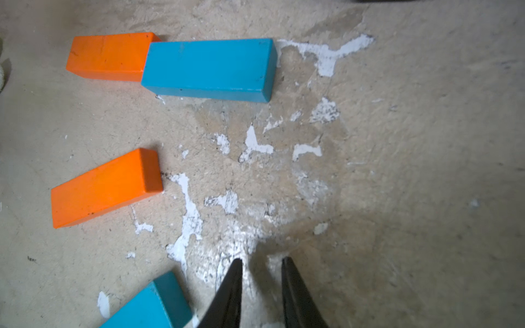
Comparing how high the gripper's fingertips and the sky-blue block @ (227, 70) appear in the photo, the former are lower.
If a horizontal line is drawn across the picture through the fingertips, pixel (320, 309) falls below it.
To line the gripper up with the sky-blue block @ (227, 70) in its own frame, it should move 2 centimeters left and 9 centimeters up.
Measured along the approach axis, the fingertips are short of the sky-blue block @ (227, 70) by 6 centimeters.
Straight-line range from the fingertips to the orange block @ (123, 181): 10 centimeters.
